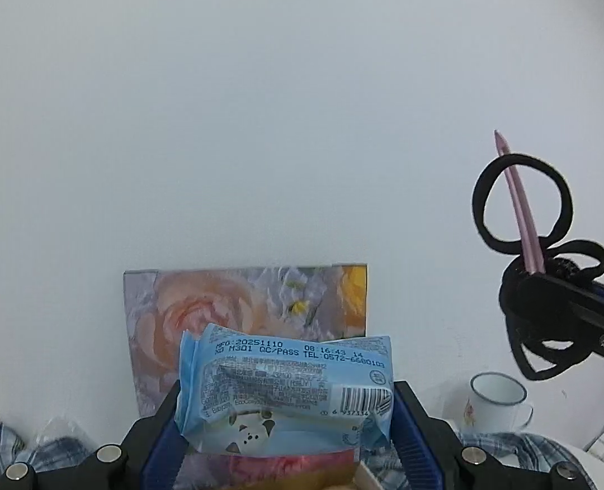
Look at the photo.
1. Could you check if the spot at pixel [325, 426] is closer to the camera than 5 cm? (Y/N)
N
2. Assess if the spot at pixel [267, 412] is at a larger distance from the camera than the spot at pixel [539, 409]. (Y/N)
N
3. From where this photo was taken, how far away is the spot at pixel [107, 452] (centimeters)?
6.1
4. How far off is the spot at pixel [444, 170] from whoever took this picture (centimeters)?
47.7
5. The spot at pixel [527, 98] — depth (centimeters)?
51.5
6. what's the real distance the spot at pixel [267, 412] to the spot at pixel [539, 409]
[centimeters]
96.6
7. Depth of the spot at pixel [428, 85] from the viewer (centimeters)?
45.3
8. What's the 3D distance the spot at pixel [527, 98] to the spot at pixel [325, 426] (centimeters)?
69.5
